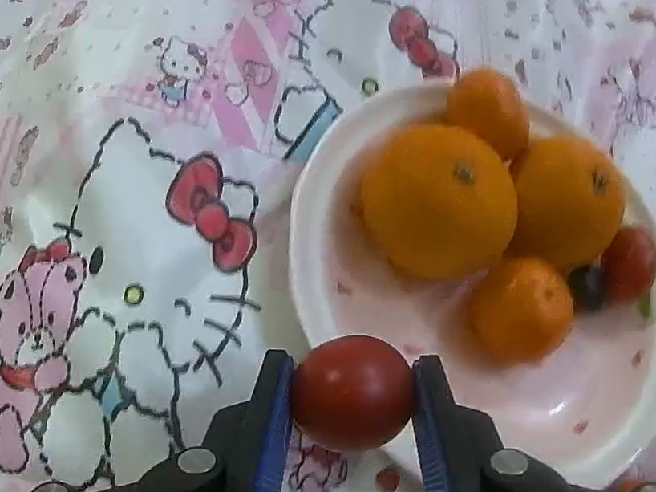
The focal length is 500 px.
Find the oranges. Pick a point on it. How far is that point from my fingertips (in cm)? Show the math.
Where the fingertips would meet: at (349, 371), depth ~ 13.1 cm
Oranges: at (440, 202), depth ~ 17.2 cm
Ahead = object depth - fingertip depth = 17.2 - 13.1 = 4.1 cm
Right of the fingertips ~ 3.2 cm
Down from the fingertips ~ -4.9 cm
Distance = sqrt(ahead**2 + right**2 + down**2) = sqrt(4.1**2 + 3.2**2 + (-4.9)**2) = 7.1 cm
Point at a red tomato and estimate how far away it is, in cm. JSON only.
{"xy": [354, 392], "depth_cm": 10.8}
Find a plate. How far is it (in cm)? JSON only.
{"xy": [629, 435], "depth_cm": 17.9}
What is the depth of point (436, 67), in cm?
25.7
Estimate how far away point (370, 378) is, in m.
0.110
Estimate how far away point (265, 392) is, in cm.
10.1
